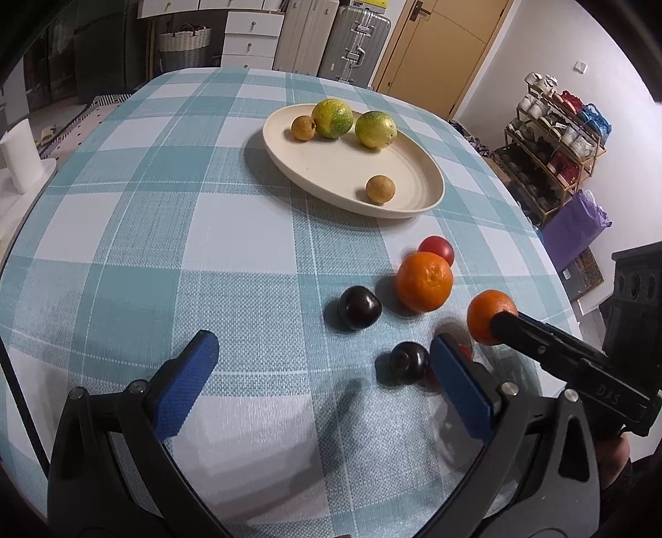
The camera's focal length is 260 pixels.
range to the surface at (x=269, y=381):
5 in
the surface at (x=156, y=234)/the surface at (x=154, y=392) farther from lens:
the surface at (x=156, y=234)
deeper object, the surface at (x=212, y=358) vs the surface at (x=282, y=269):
the surface at (x=282, y=269)
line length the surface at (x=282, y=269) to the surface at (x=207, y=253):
2 in
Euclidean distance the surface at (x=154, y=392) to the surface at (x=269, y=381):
3 in
